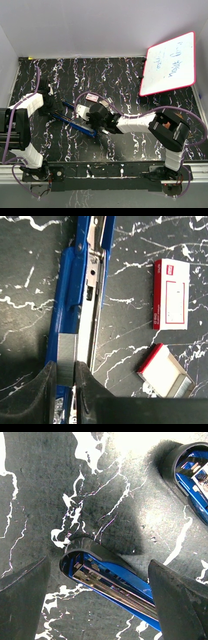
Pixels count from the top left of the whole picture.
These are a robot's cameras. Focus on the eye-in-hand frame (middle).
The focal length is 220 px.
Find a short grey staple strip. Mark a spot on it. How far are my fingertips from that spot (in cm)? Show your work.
Where the fingertips would meet: at (65, 365), depth ~ 14.9 cm
Short grey staple strip: at (66, 348), depth ~ 14.8 cm
Ahead = object depth - fingertip depth = 14.8 - 14.9 = -0.1 cm
Right of the fingertips ~ 0.1 cm
Down from the fingertips ~ -1.1 cm
Straight-line distance = sqrt(ahead**2 + right**2 + down**2) = sqrt((-0.1)**2 + 0.1**2 + (-1.1)**2) = 1.1 cm
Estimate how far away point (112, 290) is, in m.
0.200
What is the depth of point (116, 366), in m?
0.207
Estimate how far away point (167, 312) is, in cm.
21.6
